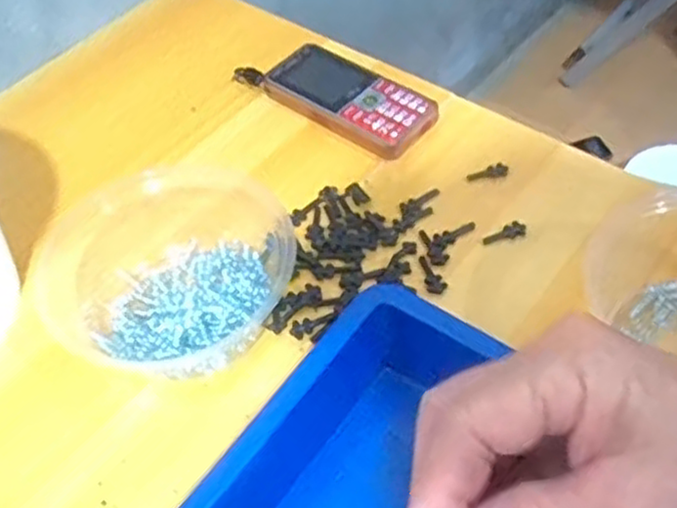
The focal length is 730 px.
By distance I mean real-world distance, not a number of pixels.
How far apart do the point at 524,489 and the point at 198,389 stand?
0.726ft

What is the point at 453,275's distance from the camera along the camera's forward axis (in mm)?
445

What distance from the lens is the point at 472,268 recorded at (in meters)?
0.447

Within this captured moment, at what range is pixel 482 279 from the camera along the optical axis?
17.39 inches

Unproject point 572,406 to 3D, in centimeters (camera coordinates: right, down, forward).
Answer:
(7.2, 4.7, 22.0)

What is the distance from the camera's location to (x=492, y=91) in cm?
126.1

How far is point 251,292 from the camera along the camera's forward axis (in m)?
0.418

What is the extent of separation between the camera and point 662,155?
3.398 ft

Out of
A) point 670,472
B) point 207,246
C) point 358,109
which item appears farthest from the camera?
point 358,109

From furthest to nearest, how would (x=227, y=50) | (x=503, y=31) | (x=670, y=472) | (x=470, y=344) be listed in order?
(x=503, y=31)
(x=227, y=50)
(x=470, y=344)
(x=670, y=472)

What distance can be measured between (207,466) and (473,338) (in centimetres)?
15.3

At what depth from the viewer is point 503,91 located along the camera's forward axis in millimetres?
1276

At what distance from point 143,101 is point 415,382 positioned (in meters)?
0.337

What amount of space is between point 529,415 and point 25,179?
440 millimetres

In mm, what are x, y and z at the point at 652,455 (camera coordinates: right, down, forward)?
(92, 59, 211)

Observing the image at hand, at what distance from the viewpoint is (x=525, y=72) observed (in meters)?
1.312

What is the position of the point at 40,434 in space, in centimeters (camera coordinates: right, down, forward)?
(-18.6, 11.2, 45.5)

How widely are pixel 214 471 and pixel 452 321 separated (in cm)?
14.5

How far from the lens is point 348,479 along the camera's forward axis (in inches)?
14.20

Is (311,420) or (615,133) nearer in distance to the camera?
(311,420)

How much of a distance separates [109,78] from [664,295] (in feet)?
1.440

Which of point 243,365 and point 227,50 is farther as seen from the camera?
point 227,50
